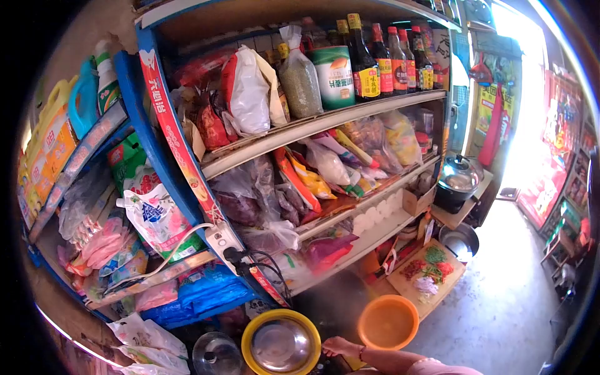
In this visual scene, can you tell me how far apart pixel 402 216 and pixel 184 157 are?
1.033 meters

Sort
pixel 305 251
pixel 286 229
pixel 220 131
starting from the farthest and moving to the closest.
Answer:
pixel 305 251
pixel 286 229
pixel 220 131

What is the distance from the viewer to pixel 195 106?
37.5cm

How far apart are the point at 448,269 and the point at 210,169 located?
1.255 m

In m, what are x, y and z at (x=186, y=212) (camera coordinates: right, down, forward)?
(-0.262, 0.036, 0.345)

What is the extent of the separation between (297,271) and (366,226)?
0.410m

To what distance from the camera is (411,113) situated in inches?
29.91

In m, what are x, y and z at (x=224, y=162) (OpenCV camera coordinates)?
(-0.174, -0.067, 0.359)

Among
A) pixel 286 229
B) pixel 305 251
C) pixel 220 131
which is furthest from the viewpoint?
pixel 305 251

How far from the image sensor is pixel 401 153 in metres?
0.688

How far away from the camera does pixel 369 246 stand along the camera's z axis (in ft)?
2.818

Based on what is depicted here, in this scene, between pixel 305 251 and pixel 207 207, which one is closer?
pixel 207 207

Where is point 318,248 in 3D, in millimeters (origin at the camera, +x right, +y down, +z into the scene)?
(30, 210, 752)

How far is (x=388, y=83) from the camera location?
1.567 feet

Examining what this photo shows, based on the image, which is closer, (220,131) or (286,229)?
(220,131)

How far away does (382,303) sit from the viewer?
0.700 m

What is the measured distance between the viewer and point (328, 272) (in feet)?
2.619

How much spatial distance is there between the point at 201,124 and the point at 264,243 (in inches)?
13.22

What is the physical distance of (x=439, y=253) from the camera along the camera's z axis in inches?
39.06

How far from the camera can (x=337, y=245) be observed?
0.784 meters

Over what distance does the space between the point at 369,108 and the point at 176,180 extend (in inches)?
19.34

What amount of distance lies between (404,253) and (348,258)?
59.8 cm
